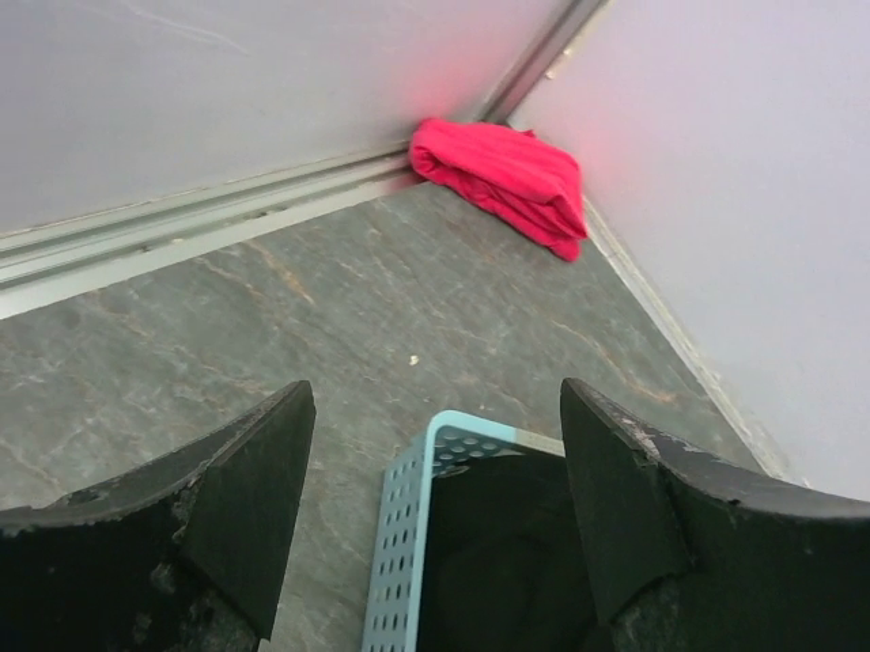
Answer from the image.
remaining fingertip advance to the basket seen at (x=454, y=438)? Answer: 8.0 cm.
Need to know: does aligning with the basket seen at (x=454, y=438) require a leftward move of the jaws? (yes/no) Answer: No.
